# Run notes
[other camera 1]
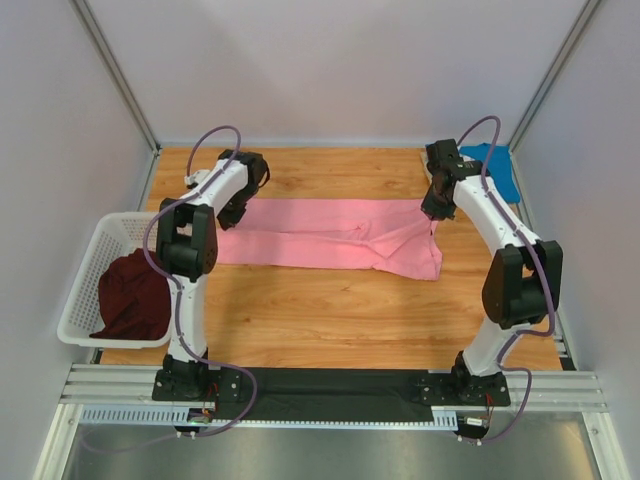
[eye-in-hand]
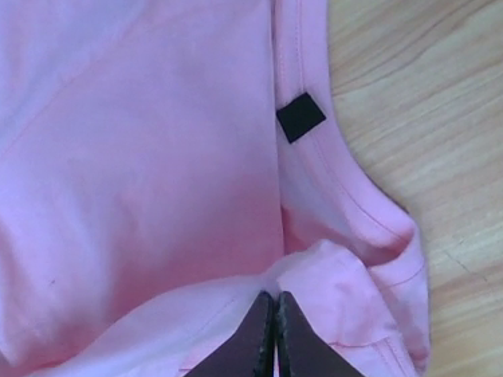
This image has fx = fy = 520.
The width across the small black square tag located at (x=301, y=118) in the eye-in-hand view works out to 20 millimeters.
